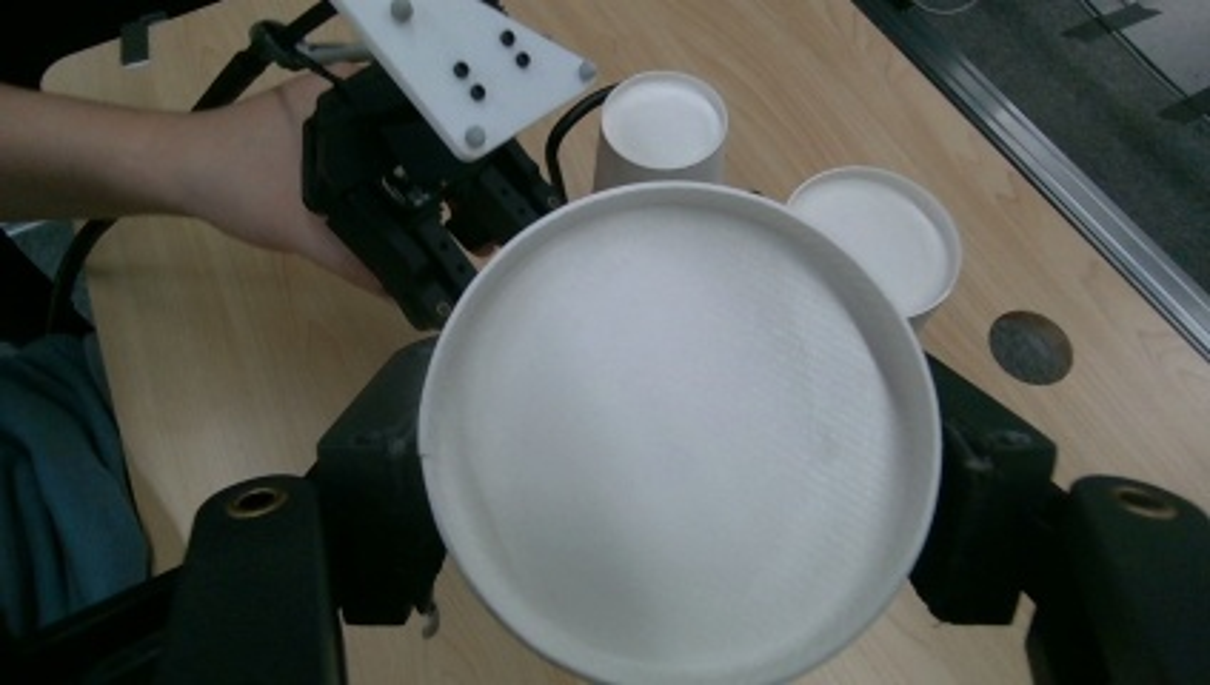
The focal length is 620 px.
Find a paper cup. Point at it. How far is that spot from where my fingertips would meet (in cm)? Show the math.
Where the fingertips would meet: pixel (652, 378), depth ≈ 11.2 cm
Paper cup: pixel (660, 141), depth ≈ 26.2 cm
Forward = object depth − fingertip depth = 26.2 − 11.2 = 15.0 cm
Right of the fingertips ≈ 1.5 cm
Down from the fingertips ≈ -9.1 cm
Distance = √(forward² + right² + down²) = √(15.0² + 1.5² + (-9.1)²) = 17.6 cm
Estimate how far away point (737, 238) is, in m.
0.077
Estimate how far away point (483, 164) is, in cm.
24.1
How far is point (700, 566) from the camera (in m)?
0.072
